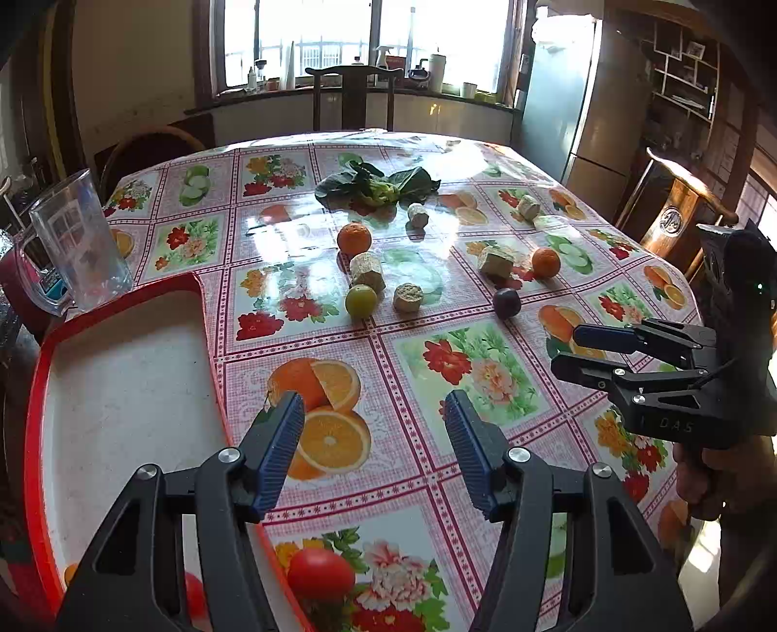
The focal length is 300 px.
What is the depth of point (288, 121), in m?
1.238
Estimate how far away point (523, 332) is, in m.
0.247
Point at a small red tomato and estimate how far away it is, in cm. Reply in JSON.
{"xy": [319, 573], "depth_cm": 10.2}
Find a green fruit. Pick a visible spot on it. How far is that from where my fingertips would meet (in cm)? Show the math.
Where the fingertips would meet: pixel (372, 396), depth ≈ 13.1 cm
Green fruit: pixel (360, 299), depth ≈ 23.6 cm
Forward = object depth - fingertip depth = 23.6 - 13.1 = 10.5 cm
Right of the fingertips ≈ -1.0 cm
Down from the fingertips ≈ -5.0 cm
Straight-line distance = √(forward² + right² + down²) = √(10.5² + (-1.0)² + (-5.0)²) = 11.7 cm
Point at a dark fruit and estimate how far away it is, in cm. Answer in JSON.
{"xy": [505, 301], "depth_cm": 24.9}
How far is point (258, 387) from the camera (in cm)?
19.7
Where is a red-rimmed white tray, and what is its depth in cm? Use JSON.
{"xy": [125, 394], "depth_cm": 17.3}
